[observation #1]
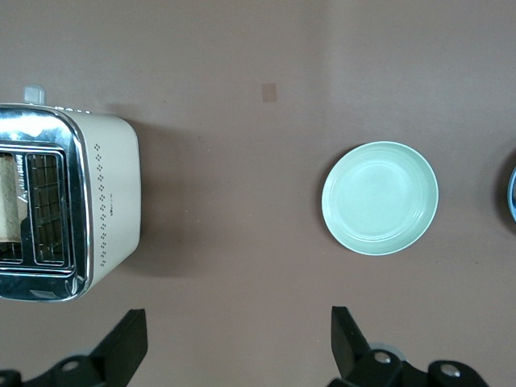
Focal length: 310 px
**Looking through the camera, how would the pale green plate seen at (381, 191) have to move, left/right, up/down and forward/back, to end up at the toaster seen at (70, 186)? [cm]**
left 43.7, up 0.4, back 17.3

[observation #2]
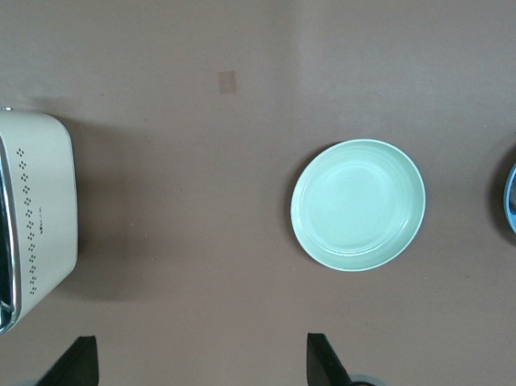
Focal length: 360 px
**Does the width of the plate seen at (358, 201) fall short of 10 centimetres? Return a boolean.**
false

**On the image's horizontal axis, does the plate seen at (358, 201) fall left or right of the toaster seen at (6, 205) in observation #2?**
right

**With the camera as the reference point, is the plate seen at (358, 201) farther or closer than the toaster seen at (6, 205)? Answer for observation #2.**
farther

